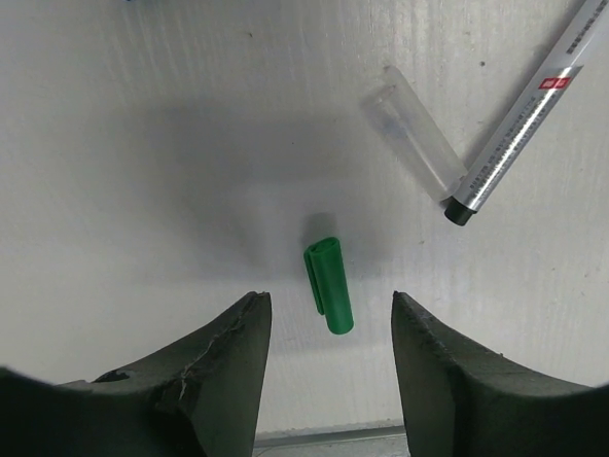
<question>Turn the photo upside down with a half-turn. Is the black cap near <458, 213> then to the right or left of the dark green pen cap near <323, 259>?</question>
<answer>left</answer>
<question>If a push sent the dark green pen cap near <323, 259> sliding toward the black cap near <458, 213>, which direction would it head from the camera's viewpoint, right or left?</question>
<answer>right</answer>
